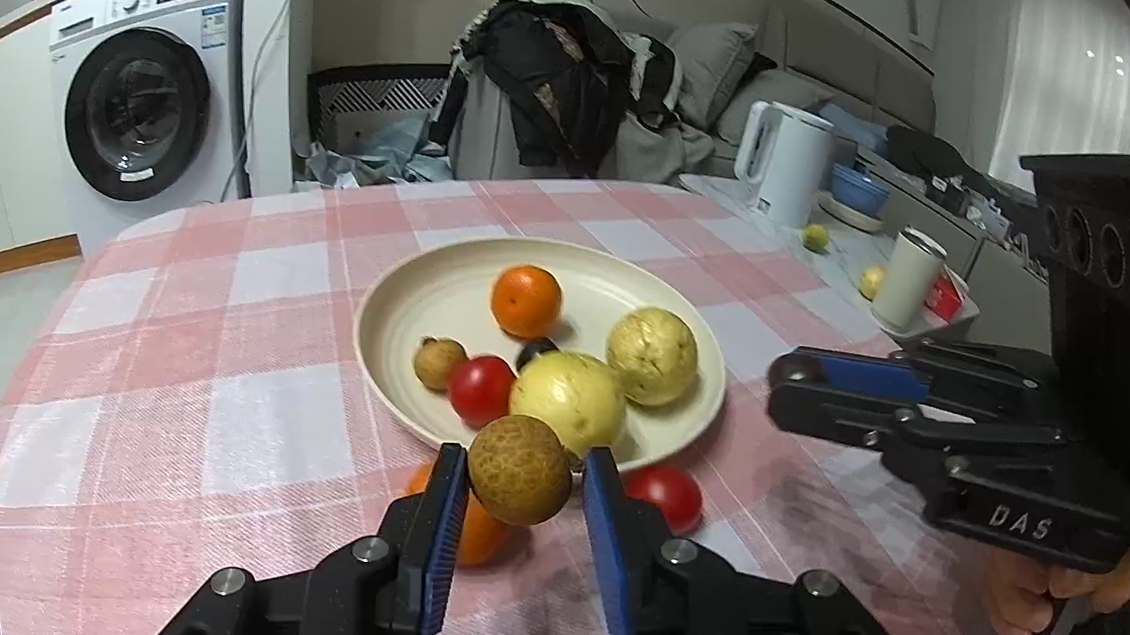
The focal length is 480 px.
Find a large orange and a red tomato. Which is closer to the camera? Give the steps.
Large orange: pixel (527, 298), depth ≈ 26.0 cm
Red tomato: pixel (479, 382), depth ≈ 20.8 cm
Compare the depths: 20.8 < 26.0
Closer to the camera: red tomato
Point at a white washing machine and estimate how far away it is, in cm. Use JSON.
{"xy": [169, 119], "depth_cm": 99.6}
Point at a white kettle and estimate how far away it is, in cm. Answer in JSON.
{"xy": [786, 144], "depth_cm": 75.5}
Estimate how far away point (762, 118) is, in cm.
74.3
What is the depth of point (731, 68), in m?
1.338
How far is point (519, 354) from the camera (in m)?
0.244
